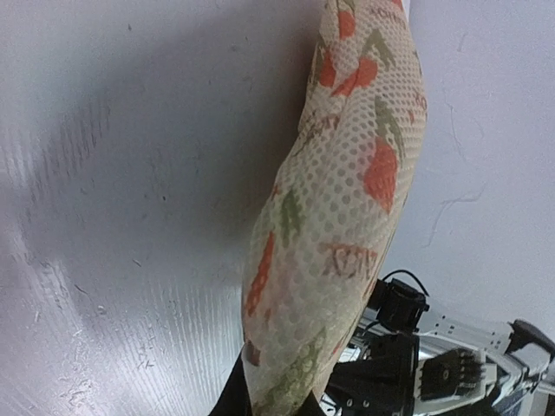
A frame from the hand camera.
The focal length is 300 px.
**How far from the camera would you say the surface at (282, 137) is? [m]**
0.184 m.

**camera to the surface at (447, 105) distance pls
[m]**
0.499 m.

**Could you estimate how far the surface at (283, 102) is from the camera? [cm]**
17.2 cm.

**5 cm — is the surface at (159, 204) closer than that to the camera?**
No.

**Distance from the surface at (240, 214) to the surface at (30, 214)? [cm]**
11.5 cm.

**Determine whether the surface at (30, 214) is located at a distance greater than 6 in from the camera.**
No.

